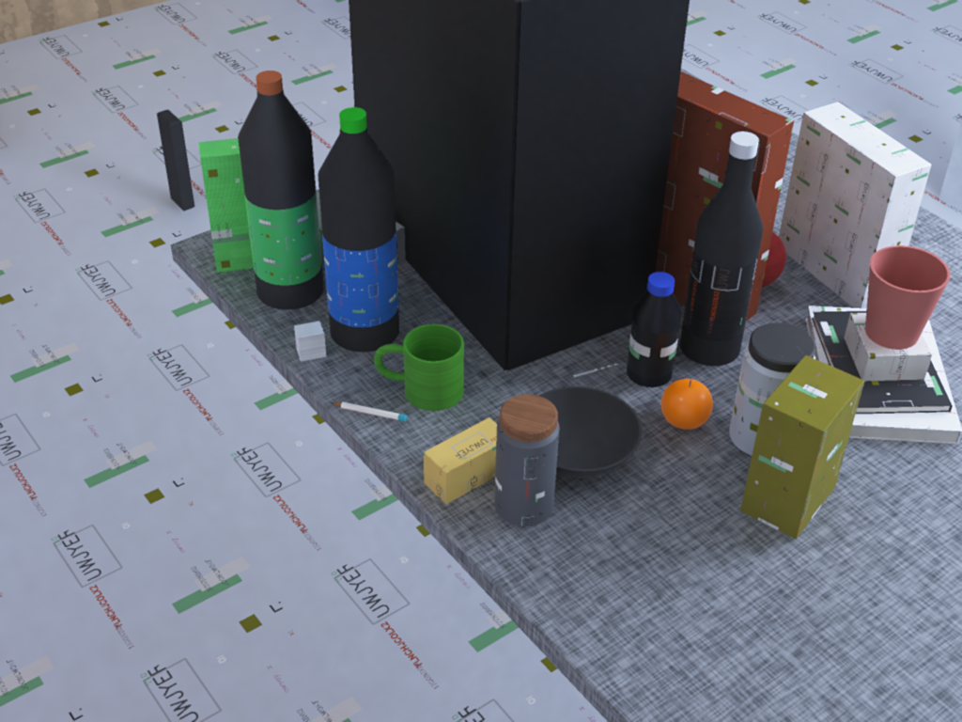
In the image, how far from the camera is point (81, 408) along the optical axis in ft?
8.884

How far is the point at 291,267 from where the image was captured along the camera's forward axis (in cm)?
165.0

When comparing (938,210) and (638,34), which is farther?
(938,210)

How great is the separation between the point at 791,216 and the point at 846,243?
107 mm

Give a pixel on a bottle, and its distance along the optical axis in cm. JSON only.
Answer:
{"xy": [723, 263], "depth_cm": 152.0}

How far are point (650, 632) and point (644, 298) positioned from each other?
40.8cm

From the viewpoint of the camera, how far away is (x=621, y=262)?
1.600 metres

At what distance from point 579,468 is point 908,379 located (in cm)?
41.7

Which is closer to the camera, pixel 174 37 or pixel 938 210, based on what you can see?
pixel 938 210

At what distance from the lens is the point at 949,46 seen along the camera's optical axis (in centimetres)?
397.2

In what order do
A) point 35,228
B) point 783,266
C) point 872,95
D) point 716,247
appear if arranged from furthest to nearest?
1. point 872,95
2. point 35,228
3. point 783,266
4. point 716,247

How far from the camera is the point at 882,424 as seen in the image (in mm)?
1516

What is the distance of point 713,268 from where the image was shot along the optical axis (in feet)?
5.017

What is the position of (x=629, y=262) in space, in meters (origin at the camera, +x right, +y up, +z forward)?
(0.183, 0.120, 1.608)

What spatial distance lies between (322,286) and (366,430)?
27.1cm

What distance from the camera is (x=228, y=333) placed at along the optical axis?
2.898m

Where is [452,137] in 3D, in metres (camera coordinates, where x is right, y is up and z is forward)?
(-0.033, 0.259, 1.524)

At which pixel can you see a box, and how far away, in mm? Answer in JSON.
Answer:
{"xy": [800, 445], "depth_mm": 1331}

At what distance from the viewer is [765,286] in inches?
68.73
